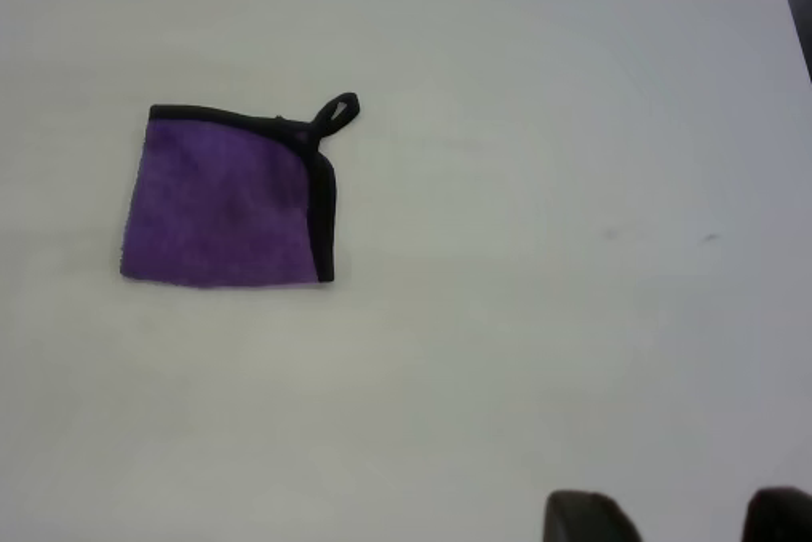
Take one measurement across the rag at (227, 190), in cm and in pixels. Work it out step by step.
Physical size ≈ 11.7 cm
Edges: (133, 190), (336, 190)
Size in the image = 336 − 133 = 203 px
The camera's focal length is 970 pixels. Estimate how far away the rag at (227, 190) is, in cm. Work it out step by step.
Distance from the camera = focal length × physical size ÷ size in the image = 970 × 11.7 ÷ 203 = 55.9 cm
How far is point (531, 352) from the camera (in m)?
0.522
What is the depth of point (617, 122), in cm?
60.7
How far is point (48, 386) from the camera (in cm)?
50.7
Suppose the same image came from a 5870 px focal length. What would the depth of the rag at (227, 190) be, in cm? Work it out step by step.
Distance from the camera = focal length × physical size ÷ size in the image = 5870 × 11.7 ÷ 203 = 338.3 cm
